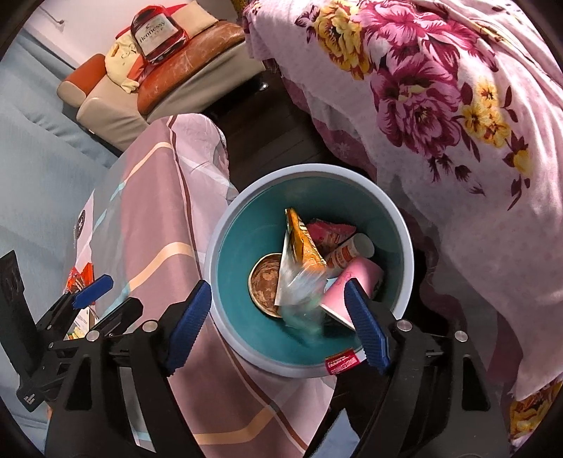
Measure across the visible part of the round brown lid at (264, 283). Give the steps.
Physical size ~ 9.1 cm
Endpoints: (264, 255), (264, 313)
Size in pixels = 313 - 255 = 58 px
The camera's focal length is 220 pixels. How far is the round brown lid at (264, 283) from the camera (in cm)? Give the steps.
Depth = focal length * physical size / size in pixels = 220 * 9.1 / 58 = 34.5 cm
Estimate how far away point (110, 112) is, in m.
0.691
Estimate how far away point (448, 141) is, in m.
0.133
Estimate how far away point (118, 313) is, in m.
0.122
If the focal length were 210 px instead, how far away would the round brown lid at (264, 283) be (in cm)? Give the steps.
Depth = focal length * physical size / size in pixels = 210 * 9.1 / 58 = 32.9 cm
